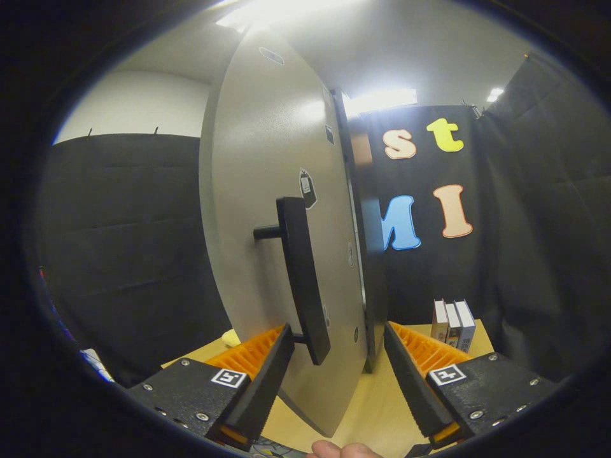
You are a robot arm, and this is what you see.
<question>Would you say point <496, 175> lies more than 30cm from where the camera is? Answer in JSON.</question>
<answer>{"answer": true}</answer>
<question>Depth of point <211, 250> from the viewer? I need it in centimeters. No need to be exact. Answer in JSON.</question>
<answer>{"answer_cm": 11}</answer>
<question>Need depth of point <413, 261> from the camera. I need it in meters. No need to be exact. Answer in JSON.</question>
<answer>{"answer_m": 0.87}</answer>
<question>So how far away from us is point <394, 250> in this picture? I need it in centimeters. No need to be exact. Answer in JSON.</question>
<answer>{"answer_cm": 91}</answer>
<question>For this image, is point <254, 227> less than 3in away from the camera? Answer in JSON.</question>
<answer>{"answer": false}</answer>
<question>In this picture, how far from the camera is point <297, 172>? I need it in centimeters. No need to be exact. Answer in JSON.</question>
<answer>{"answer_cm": 20}</answer>
